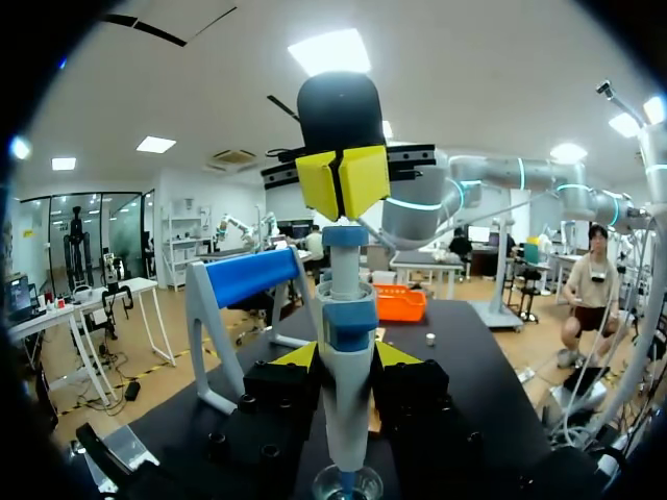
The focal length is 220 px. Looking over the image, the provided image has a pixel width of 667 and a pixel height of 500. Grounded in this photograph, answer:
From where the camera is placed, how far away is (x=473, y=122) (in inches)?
90.92

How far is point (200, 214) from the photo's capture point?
421.0 centimetres

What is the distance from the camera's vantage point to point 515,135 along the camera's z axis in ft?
7.50

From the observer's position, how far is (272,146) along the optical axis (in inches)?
137.32

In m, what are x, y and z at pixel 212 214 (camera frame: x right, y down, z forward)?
(-3.166, -1.117, 4.546)

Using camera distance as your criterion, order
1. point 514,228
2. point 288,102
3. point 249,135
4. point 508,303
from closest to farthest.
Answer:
point 288,102 < point 508,303 < point 249,135 < point 514,228

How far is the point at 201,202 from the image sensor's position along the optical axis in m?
4.22

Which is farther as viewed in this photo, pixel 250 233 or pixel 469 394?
pixel 250 233

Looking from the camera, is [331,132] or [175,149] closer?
[331,132]

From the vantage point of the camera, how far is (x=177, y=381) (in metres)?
1.15

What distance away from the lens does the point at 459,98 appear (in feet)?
5.91

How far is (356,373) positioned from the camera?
9.1 cm

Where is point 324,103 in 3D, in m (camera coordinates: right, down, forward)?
(-0.015, -0.120, 0.138)

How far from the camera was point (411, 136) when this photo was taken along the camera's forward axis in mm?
3217

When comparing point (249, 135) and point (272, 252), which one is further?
point (249, 135)

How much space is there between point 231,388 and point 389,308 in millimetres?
536

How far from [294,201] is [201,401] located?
20.778 feet

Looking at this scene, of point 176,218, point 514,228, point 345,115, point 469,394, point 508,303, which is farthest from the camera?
point 514,228

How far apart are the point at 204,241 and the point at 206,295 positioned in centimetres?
514.7

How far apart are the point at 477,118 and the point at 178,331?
4664 mm

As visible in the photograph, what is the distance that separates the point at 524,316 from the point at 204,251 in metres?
6.06

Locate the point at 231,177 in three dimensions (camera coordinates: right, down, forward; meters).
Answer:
(-2.852, -2.110, 4.819)

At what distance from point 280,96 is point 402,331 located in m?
2.60
